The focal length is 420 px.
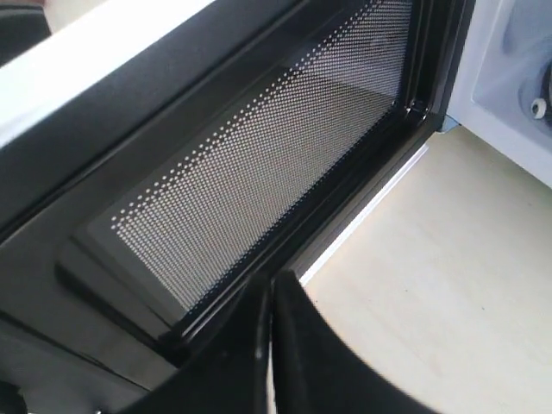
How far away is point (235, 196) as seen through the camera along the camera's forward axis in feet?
0.771

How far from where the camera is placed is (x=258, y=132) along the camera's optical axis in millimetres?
219

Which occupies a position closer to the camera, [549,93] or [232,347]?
[232,347]

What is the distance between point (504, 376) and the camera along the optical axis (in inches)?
11.48

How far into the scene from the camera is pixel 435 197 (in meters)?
0.373

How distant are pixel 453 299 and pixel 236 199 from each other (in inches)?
7.71

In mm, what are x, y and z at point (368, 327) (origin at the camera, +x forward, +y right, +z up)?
(320, 70, -104)

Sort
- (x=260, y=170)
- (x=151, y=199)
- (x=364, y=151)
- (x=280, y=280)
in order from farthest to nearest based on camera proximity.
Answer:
1. (x=364, y=151)
2. (x=260, y=170)
3. (x=151, y=199)
4. (x=280, y=280)

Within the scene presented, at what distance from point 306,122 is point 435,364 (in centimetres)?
19.5

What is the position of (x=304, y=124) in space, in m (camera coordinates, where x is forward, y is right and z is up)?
(0.252, 0.018, 0.038)

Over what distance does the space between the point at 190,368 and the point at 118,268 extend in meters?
0.126

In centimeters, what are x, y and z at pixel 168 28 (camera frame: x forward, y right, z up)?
(14.5, -3.6, 5.5)

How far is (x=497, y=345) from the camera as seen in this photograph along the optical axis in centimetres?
30.3

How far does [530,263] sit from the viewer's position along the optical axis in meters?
0.333

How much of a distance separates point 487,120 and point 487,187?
5.8 cm

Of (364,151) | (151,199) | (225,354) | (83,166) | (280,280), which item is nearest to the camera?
(225,354)

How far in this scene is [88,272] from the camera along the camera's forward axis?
17.4 cm

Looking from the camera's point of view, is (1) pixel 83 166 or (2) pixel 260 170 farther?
(2) pixel 260 170

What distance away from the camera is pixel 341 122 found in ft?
0.945

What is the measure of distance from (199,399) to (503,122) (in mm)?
364

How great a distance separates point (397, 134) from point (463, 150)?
81 millimetres

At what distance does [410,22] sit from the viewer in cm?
28.9

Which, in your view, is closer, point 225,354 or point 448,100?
point 225,354
